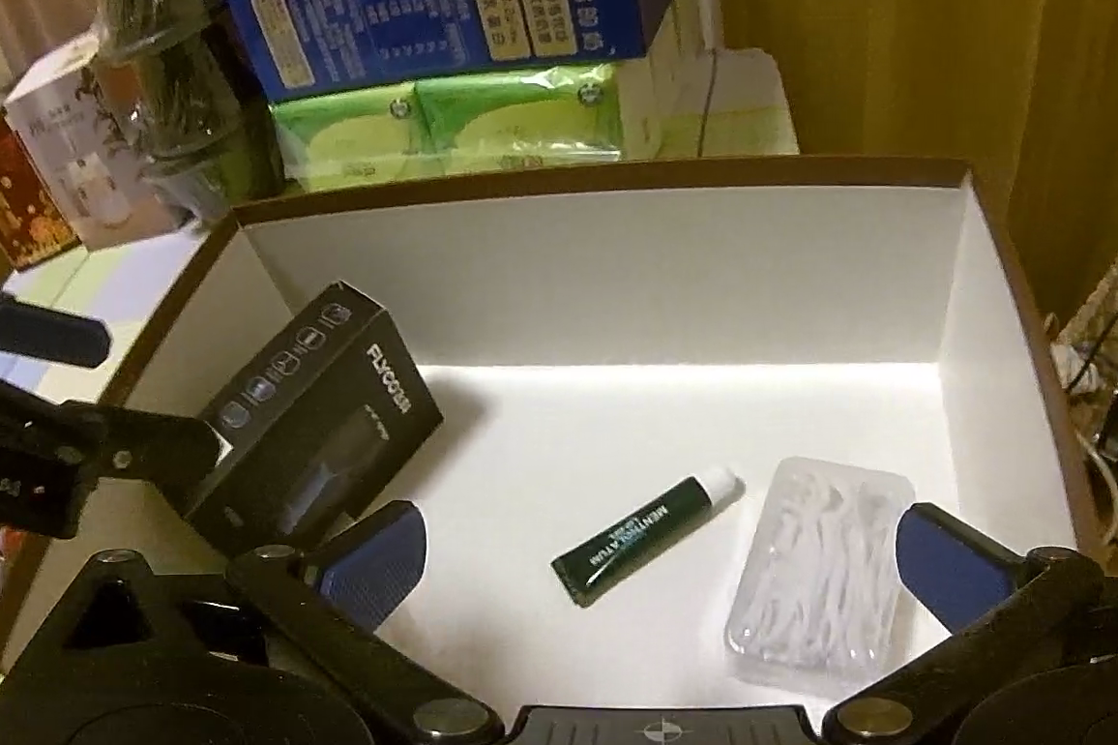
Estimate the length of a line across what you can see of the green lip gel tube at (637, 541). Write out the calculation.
Real span ≈ 8.5 cm
Endpoints: (564, 587), (739, 478)
Apparent span = √((739 - 564)² + (587 - 478)²) = 206 px
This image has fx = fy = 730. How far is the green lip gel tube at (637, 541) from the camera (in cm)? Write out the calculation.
Distance from the camera = focal length × real span / apparent span = 730 × 8.5 / 206 = 30.1 cm
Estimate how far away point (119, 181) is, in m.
0.476
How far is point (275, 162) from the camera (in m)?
0.505
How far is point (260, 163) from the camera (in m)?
0.488
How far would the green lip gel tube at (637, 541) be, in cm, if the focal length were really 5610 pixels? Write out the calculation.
Distance from the camera = focal length × real span / apparent span = 5610 × 8.5 / 206 = 231.5 cm
